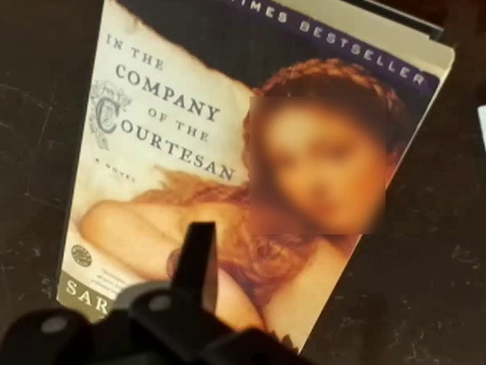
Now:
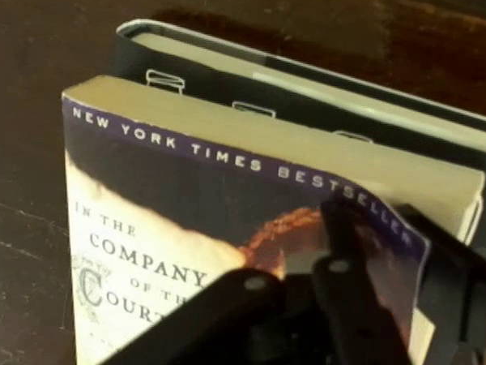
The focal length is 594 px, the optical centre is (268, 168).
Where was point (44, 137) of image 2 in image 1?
[29, 10]
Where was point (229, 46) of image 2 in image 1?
out of view
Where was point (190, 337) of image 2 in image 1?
on the gripper
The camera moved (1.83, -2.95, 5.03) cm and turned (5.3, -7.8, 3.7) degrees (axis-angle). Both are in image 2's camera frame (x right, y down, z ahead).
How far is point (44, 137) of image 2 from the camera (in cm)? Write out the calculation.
Match in image 1: (29, 10)
Lens distortion: small
With the camera's turn undone = (29, 10) rotated by (-5.3, 7.8, -3.7) degrees = (115, 85)
Disparity in x = 115 − 44 = 71 px
Pixels from centre = 115 − 268 = -153 px
Depth = (focal length × move right − pixels from centre × move ahead) ÷ disparity = (594 × 1.83 − (-153) × 5.03) ÷ 71 = (1087.02 − (-769.59)) ÷ 71 = 1856.61 ÷ 71 = 26.1 cm
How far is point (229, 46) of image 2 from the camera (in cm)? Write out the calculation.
Match in image 1: out of view, so can't triangulate
Estimated depth ≈ 21.6 cm
